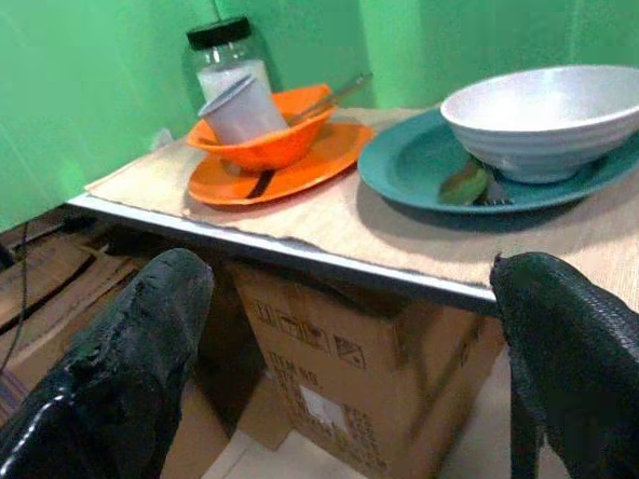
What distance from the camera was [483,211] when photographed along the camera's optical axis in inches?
11.36

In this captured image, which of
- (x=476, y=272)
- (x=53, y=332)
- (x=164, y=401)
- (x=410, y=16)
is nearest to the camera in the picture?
(x=164, y=401)

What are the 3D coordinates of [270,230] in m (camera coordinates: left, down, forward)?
(0.043, -0.008, 0.389)

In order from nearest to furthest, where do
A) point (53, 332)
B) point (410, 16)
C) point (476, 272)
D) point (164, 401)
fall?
point (164, 401) < point (476, 272) < point (410, 16) < point (53, 332)

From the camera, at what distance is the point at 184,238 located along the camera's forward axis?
440 mm

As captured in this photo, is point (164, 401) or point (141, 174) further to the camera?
point (141, 174)

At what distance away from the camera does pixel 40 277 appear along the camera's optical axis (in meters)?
0.81

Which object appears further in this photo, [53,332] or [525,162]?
[53,332]

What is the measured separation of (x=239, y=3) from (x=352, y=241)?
489mm

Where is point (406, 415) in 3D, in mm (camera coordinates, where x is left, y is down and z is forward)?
(-132, 267, 663)

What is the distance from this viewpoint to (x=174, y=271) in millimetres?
87

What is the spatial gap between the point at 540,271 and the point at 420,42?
51.0cm

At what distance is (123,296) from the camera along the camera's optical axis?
0.255ft

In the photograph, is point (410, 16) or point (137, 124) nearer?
point (410, 16)

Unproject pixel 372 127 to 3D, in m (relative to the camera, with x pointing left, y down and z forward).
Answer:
(-0.066, -0.139, 0.539)

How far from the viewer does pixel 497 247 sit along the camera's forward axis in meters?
0.29

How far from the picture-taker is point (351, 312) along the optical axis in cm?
57.4

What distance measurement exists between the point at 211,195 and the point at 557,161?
32.5 centimetres

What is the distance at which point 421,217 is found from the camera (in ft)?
1.12

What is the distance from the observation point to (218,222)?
1.391 feet

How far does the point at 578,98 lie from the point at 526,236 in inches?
5.77

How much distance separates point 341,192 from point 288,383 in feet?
1.77

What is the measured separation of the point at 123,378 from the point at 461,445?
0.93m
